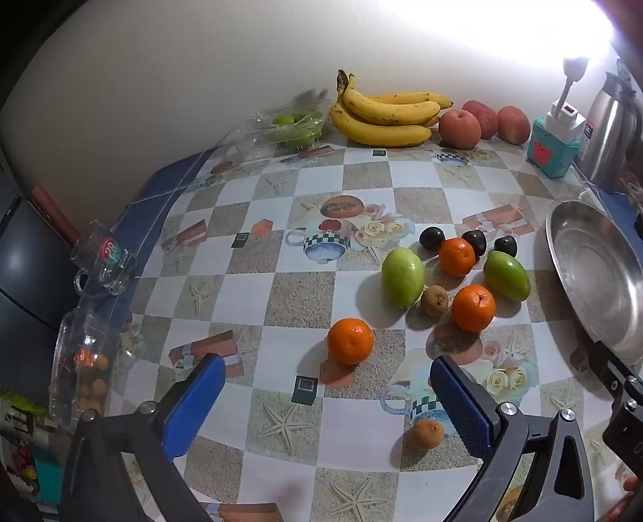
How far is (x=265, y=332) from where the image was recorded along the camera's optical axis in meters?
0.226

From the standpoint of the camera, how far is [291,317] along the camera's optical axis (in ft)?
0.749

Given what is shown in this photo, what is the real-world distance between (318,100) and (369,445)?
55.1cm

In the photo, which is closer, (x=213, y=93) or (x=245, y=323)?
(x=245, y=323)

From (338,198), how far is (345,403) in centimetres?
23.5

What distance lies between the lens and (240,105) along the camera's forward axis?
16.22 inches

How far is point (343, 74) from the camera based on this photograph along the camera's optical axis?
299 mm

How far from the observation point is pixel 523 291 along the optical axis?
0.169 metres

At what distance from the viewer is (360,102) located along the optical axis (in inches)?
12.14

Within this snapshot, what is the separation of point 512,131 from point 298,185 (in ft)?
1.326

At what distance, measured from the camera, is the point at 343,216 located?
0.281 m

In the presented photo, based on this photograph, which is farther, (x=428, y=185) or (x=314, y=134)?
(x=314, y=134)

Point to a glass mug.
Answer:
(107, 261)

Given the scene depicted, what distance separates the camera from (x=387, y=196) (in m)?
0.282

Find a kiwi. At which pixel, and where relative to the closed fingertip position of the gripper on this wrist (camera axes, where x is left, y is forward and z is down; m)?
[434, 300], offset (-0.088, 0.055, -0.020)

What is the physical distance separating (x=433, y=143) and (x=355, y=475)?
0.452 m

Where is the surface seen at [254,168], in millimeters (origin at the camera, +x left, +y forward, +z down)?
(122, 377, -195)

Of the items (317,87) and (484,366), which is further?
(317,87)

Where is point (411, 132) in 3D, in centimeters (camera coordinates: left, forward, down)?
(-13.2, 31.2, -23.1)
